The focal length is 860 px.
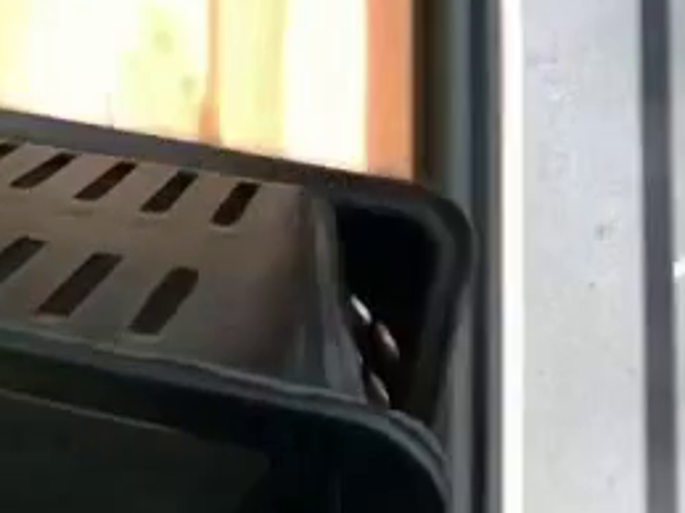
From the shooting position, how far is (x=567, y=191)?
1.47 meters

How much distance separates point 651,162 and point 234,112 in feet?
4.70

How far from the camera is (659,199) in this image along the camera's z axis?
156.2cm

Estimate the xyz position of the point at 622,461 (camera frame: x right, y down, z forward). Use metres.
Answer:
(0.457, 0.340, 1.443)

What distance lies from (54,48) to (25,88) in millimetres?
14

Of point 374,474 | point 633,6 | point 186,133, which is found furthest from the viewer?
point 633,6

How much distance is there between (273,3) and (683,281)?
1.44 m

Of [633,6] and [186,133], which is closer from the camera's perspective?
[186,133]

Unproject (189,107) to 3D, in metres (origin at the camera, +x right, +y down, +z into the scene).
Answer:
(-0.044, -0.042, 0.245)

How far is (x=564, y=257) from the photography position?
1.45 metres

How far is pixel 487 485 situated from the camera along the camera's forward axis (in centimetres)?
24.8

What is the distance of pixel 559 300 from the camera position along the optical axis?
1.43 metres

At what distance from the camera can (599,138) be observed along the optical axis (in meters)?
1.51

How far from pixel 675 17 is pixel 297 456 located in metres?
1.73

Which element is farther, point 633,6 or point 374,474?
point 633,6

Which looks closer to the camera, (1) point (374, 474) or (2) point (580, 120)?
(1) point (374, 474)

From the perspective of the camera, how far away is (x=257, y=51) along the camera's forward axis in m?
0.26

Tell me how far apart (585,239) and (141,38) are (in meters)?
1.31

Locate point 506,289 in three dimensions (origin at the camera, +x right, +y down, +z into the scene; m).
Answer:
(0.048, 0.011, 0.262)

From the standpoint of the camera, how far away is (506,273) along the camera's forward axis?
10.34 inches

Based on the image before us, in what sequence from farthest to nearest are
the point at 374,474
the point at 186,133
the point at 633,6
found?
the point at 633,6, the point at 186,133, the point at 374,474

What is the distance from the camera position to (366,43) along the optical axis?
0.907 ft

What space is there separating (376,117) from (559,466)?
47.88 inches
